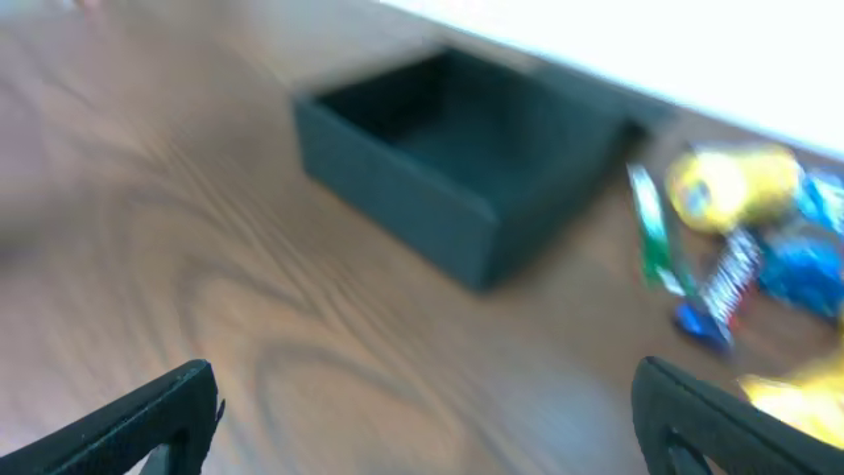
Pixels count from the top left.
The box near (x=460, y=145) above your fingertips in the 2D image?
Yes.
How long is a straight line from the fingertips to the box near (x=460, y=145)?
Roughly 36.4 centimetres.
